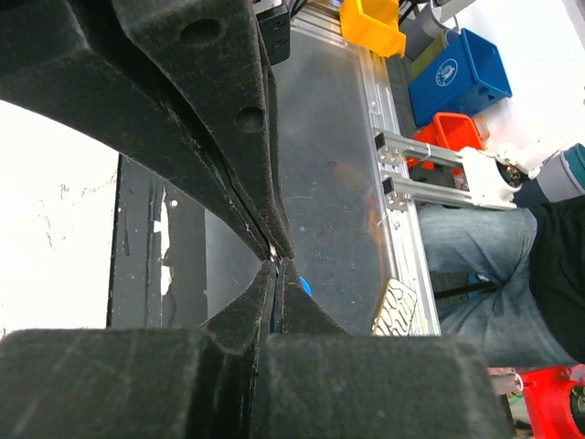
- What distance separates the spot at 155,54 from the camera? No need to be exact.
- ~6 centimeters.
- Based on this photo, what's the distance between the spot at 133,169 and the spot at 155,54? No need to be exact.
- ~51 centimeters.
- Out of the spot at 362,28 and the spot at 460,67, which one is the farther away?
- The spot at 460,67.
